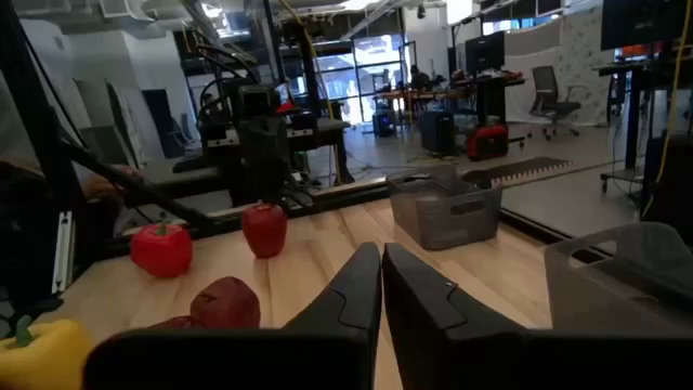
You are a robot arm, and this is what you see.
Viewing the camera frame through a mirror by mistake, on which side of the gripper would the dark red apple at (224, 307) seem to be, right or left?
right
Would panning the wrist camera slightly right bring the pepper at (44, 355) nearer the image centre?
no
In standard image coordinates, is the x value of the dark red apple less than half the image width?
yes
